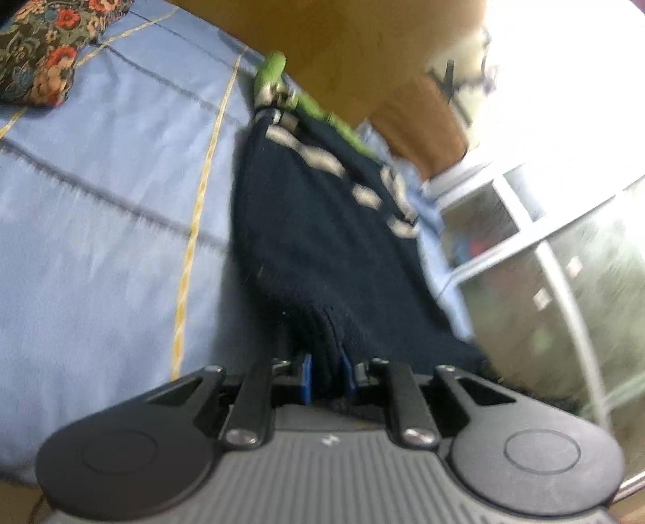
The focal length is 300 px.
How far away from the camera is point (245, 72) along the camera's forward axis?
346 mm

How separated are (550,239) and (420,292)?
47.6cm

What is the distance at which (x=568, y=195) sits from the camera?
570mm

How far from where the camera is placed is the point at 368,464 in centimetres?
5.1

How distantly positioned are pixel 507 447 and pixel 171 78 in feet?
1.11

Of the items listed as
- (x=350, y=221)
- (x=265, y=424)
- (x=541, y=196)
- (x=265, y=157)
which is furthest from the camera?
(x=541, y=196)

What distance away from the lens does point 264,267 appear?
0.18m

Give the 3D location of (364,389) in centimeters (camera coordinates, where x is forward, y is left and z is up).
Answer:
(9.3, -1.1, -3.8)

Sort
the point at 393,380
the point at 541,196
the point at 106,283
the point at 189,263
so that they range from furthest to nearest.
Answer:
the point at 541,196
the point at 189,263
the point at 106,283
the point at 393,380

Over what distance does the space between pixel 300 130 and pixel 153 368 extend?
30.9cm

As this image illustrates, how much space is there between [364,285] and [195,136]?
208 millimetres

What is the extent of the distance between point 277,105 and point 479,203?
654 mm

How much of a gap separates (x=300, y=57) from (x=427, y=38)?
0.845 feet

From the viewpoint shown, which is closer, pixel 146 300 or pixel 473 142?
pixel 146 300

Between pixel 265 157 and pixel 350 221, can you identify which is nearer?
pixel 265 157

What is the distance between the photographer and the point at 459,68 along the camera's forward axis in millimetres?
501

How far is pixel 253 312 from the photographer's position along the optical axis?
0.601 ft

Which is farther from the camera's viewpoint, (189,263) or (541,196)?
(541,196)

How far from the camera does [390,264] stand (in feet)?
1.20

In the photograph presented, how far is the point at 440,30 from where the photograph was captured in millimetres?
410

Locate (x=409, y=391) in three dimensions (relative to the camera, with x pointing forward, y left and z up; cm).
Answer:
(7.8, -2.2, -3.3)

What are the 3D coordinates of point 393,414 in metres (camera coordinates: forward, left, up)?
(0.067, -0.016, -0.034)

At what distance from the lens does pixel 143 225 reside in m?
0.14
